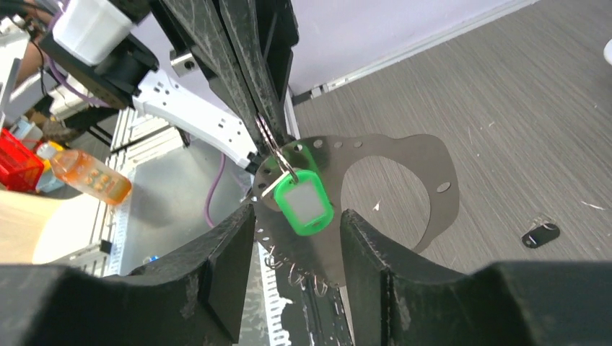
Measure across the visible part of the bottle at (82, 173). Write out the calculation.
Physical size ≈ 7.7 cm
Edge pixels: (74, 187), (92, 156)
Apparent size = √((92 − 74)² + (187 − 156)²) = 36 px
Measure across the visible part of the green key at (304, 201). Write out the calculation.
Physical size ≈ 2.0 cm
Edge pixels: (284, 214), (324, 190)
Apparent size = √((324 − 284)² + (214 − 190)²) = 47 px
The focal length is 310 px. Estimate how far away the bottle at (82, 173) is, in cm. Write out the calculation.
Depth = focal length × physical size / apparent size = 310 × 7.7 / 36 = 66.3 cm
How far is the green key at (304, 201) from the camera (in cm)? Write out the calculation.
Depth = focal length × physical size / apparent size = 310 × 2.0 / 47 = 13.2 cm
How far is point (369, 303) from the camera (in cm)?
8.6
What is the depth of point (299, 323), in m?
0.48
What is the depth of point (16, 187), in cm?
233.7
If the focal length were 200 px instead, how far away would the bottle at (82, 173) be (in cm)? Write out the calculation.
Depth = focal length × physical size / apparent size = 200 × 7.7 / 36 = 42.8 cm
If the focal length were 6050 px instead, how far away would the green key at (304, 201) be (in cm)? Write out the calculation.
Depth = focal length × physical size / apparent size = 6050 × 2.0 / 47 = 257.4 cm
